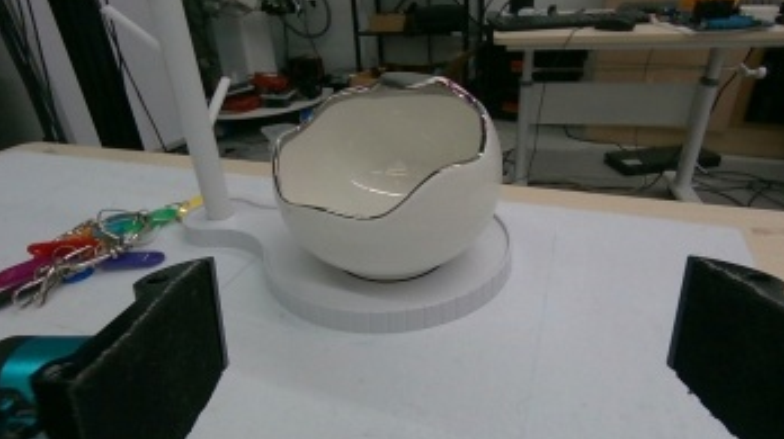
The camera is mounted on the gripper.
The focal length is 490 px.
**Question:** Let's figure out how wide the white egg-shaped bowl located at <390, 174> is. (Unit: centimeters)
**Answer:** Somewhere near 11.9cm.

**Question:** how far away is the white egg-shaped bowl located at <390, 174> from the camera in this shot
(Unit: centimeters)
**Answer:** It's about 31.9cm away.

